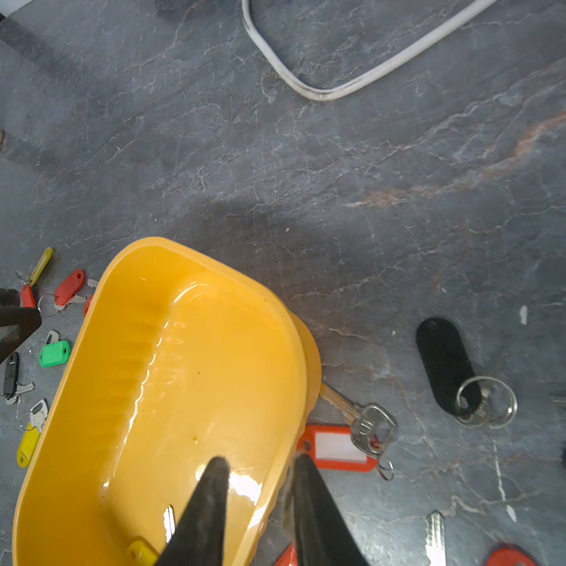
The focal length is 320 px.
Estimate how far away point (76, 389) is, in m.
0.235
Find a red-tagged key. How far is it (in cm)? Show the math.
Pixel: (72, 284)
Endpoints: (55, 304), (84, 271)
Size in pixels = sqrt((84 - 55)**2 + (304 - 271)**2) = 44 px
Actual size ~ 5.0 cm
Distance from the camera = focal length * actual size / size in pixels = 320 * 5.0 / 44 = 36.4 cm
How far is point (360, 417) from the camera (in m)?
0.189
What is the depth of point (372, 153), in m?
0.213
